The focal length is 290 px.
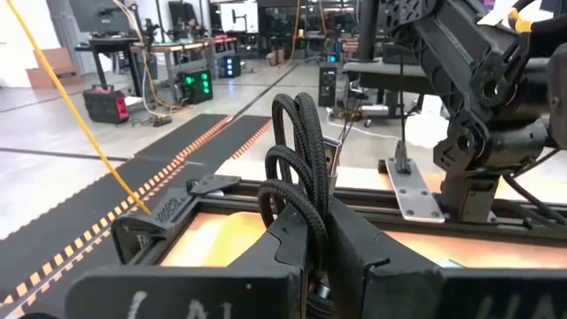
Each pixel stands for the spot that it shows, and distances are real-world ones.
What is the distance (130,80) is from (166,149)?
1.962 m

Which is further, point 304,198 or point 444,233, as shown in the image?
point 444,233

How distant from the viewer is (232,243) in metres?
0.284

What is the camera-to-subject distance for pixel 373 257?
0.062 m

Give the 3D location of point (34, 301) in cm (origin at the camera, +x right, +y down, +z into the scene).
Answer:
(-109.0, 60.6, 123.6)

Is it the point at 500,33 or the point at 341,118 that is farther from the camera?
the point at 341,118

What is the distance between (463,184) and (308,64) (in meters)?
5.781

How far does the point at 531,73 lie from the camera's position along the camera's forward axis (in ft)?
0.812

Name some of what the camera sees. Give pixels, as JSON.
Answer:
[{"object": "coiled black USB-C cable", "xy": [297, 141]}]

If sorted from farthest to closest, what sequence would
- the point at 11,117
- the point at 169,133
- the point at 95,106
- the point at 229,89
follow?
the point at 229,89 → the point at 11,117 → the point at 95,106 → the point at 169,133

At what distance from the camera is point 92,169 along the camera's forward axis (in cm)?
235.4

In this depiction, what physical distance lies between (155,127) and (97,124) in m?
0.766

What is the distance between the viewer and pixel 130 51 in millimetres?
3586

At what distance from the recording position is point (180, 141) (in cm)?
286.7

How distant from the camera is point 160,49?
3634 millimetres

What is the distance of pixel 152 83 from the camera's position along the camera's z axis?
367.8 centimetres

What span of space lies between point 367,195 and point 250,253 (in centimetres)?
35.8

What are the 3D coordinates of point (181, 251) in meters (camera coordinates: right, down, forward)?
(-0.121, 0.103, 0.329)
